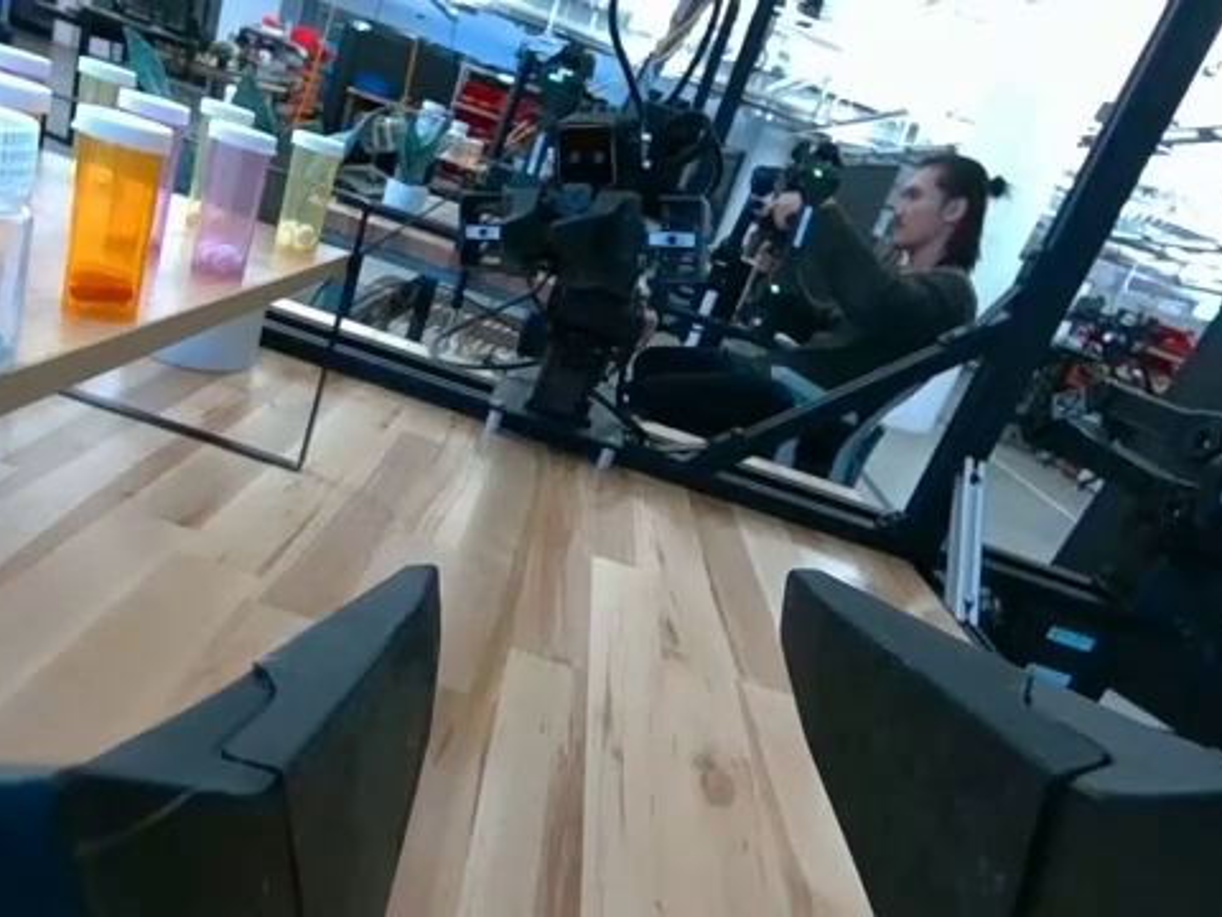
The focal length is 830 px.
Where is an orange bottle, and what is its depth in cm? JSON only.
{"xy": [120, 154], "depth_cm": 24.3}
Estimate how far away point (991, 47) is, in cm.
386.7
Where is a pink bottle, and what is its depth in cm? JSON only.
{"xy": [238, 143], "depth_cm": 35.9}
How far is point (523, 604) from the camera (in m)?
0.484
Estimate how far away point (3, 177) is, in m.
0.188
